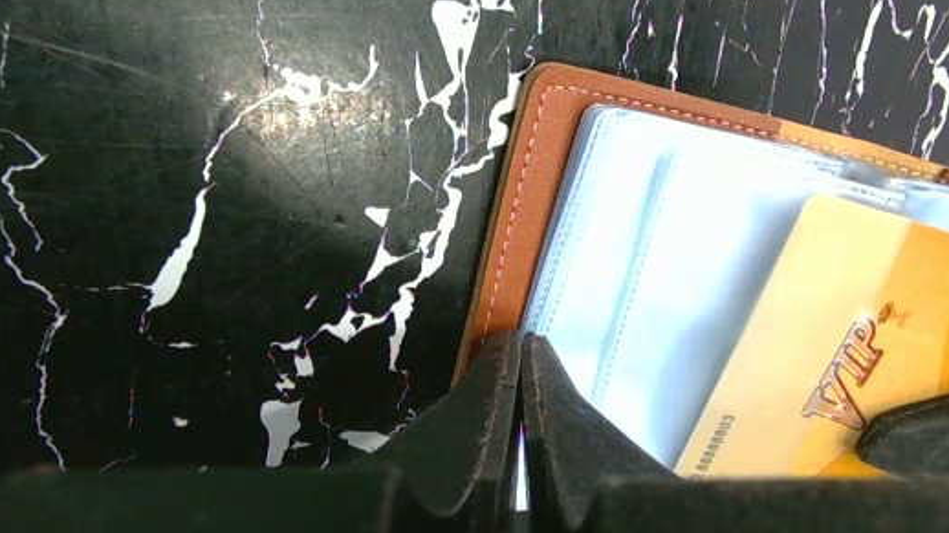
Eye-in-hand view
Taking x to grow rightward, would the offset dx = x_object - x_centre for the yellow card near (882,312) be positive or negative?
positive
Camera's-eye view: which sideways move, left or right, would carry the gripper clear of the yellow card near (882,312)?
left
